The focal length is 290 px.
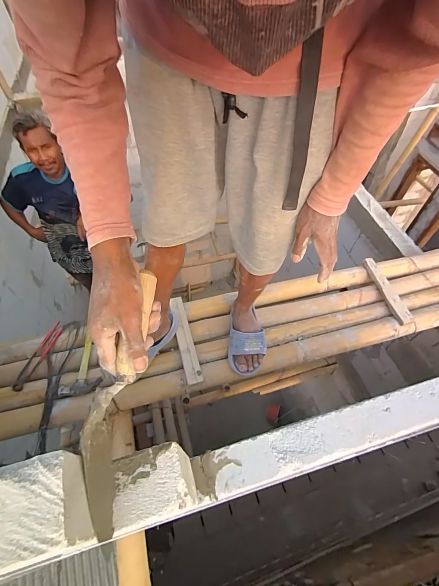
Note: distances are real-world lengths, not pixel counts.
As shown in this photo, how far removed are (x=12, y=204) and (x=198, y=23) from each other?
1.747 meters

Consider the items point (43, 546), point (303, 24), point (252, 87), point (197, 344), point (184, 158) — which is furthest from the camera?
point (197, 344)

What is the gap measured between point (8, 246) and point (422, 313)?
210.9 centimetres

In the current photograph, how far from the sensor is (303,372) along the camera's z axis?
2.237 meters

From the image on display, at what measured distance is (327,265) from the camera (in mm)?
526

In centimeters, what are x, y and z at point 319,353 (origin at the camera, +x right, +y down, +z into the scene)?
(32.0, 19.4, 93.9)

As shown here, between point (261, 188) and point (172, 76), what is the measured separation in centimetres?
20.2

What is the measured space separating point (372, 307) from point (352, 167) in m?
0.744

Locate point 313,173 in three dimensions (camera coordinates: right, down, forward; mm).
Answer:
(146, -186, 455)

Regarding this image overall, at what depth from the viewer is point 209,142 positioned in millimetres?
470

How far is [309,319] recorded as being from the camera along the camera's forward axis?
3.293 feet

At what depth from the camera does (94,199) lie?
319mm

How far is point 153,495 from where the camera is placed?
1.146ft

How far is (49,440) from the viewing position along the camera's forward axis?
0.767 meters

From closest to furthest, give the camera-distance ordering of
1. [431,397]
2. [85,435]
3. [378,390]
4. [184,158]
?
[85,435]
[184,158]
[431,397]
[378,390]

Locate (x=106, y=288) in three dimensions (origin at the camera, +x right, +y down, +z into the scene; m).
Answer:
(-0.125, -0.005, 0.323)

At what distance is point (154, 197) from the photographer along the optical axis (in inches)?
21.09

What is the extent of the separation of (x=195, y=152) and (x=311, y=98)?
0.185 m

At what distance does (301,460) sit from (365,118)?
1.825ft

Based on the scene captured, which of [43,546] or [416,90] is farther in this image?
[416,90]

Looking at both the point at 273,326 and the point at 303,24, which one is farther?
the point at 273,326

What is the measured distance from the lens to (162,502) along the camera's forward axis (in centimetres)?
34.5
